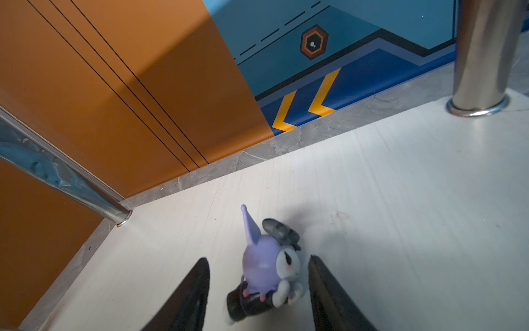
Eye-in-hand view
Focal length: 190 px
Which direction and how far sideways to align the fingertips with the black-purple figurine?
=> 0.5 centimeters to the right
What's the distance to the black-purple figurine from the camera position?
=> around 9.8 centimeters
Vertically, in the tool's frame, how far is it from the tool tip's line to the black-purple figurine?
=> 1.1 centimeters down
